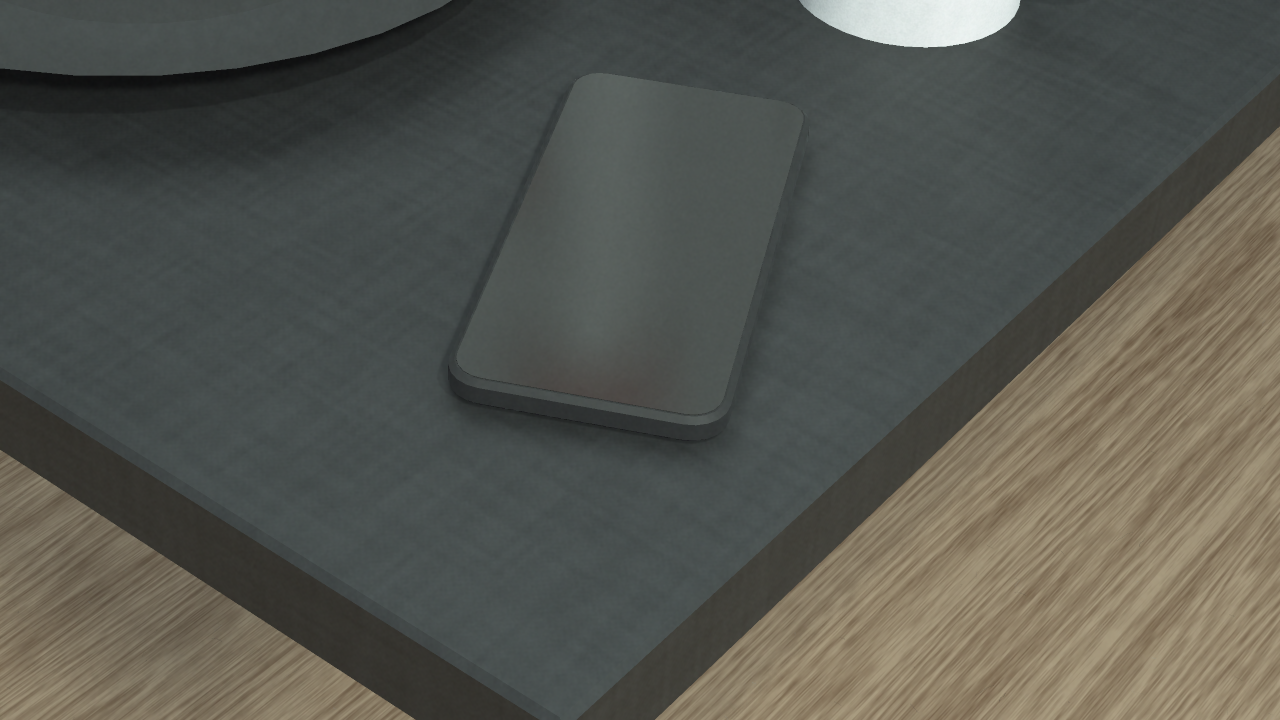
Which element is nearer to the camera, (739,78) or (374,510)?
(374,510)

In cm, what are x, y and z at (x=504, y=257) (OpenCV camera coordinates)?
(-3.6, -2.7, 62.2)

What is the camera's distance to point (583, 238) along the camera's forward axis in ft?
2.067

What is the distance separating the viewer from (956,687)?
1.442 meters

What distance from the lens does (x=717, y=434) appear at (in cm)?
58.1

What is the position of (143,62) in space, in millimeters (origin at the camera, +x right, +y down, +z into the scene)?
(-141, -84, 668)

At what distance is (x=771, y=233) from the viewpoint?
0.637 m

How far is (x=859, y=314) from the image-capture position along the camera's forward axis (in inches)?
24.58

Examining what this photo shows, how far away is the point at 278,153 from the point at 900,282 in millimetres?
180

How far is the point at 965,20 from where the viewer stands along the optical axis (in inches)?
28.63

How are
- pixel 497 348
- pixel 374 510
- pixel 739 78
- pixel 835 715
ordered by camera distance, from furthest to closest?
pixel 835 715, pixel 739 78, pixel 497 348, pixel 374 510

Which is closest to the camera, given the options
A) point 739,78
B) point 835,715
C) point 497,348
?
point 497,348

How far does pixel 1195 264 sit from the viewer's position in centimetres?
179.4

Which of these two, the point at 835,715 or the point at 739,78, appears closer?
the point at 739,78

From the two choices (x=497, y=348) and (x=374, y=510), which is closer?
(x=374, y=510)

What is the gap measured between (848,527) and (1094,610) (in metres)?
0.942

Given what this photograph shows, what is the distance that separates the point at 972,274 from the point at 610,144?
10.8 cm

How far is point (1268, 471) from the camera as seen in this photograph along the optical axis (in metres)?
1.613

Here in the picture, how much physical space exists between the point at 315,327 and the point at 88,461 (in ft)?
0.222

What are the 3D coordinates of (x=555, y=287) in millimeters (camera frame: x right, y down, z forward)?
(-22, -19, 613)

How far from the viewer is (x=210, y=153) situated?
66.6 centimetres

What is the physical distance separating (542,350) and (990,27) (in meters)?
0.221

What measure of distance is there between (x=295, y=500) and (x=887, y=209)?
19.8 cm
